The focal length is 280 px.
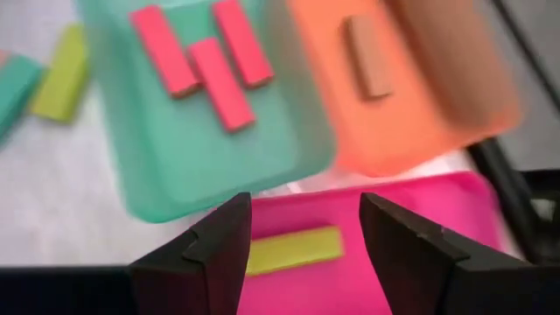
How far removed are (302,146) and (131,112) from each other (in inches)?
5.26

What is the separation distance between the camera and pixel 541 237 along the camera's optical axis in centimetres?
24.0

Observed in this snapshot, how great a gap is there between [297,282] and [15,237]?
0.21 metres

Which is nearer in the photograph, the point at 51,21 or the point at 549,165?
the point at 51,21

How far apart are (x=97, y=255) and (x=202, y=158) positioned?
10.6 cm

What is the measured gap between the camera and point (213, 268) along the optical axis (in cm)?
6.3

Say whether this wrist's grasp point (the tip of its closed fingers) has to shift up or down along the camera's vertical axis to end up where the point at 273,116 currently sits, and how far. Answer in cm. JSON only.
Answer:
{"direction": "up", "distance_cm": 5.3}

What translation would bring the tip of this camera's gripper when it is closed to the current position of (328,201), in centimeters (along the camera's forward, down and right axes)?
(12.9, 1.8, 3.2)

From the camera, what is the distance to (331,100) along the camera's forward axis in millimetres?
252

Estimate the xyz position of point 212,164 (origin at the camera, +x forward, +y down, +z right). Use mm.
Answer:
(231, 5, -53)

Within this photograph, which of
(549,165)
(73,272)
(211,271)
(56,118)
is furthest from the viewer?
(549,165)

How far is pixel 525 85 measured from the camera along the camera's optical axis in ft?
4.40

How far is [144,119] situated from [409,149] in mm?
226

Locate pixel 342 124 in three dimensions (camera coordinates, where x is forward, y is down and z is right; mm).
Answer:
(250, -29, 57)

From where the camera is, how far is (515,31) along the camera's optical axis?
1.38 metres

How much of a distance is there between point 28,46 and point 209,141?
6.45 inches

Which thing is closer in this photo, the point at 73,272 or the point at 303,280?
the point at 73,272

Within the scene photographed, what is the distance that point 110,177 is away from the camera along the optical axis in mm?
222

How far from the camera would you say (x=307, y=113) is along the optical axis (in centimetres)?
22.0

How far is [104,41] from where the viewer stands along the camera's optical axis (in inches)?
7.91

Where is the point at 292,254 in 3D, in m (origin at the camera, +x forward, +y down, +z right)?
(0.209, 0.071, 0.011)

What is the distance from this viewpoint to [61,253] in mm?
210

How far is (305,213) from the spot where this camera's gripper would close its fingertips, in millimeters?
128

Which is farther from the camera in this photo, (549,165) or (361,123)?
(549,165)

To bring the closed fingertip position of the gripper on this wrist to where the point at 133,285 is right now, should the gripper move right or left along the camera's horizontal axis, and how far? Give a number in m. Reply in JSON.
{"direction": "left", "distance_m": 0.029}

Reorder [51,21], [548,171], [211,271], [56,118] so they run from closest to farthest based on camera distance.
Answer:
[211,271] < [56,118] < [51,21] < [548,171]

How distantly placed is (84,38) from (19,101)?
0.07 m
